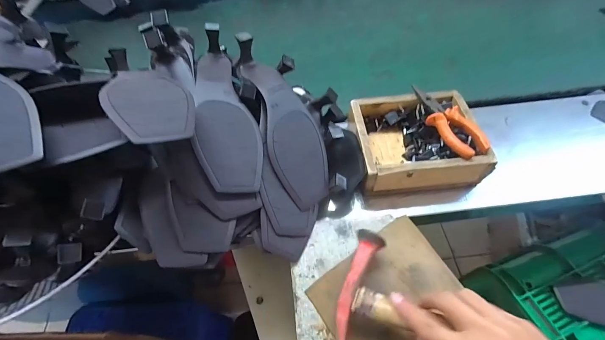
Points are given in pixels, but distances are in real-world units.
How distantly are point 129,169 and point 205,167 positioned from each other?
10.3cm

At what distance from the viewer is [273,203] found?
362 millimetres

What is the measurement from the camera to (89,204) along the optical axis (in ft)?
0.995

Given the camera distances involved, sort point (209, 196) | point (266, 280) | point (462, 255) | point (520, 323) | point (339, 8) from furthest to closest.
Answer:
point (462, 255), point (339, 8), point (266, 280), point (209, 196), point (520, 323)

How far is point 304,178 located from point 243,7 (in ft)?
2.400

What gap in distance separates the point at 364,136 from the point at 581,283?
20.66 inches

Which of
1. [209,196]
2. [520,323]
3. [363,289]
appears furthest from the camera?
[209,196]

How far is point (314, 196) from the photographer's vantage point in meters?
0.398

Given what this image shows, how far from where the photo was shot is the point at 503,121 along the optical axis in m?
0.521

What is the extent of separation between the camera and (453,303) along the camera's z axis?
26.2cm

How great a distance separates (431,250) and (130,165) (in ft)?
1.303

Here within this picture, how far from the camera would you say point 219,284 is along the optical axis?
1028 mm

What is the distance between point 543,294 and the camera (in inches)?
21.83

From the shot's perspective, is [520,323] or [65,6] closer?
[520,323]

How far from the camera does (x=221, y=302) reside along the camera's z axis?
1.012 metres

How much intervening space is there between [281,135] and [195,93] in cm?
12.2

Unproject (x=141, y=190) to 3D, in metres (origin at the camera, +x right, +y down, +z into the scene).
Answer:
(-0.193, 0.024, 0.351)

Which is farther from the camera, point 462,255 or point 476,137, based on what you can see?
point 462,255

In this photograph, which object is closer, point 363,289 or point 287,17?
point 363,289

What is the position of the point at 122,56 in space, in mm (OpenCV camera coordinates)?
(-242, -153, 394)

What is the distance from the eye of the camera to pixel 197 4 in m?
0.886

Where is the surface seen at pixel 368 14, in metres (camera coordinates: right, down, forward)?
(0.177, -0.417, 0.783)

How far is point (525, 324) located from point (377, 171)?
218 mm
